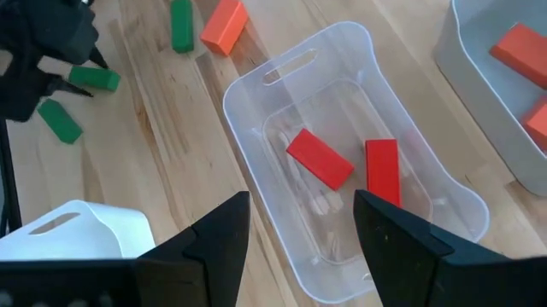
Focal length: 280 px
The distance from the fingertips to the green bar block located at (67, 130) is 408 mm.
The side of the gripper that the red block located at (308, 149) is on is the right.
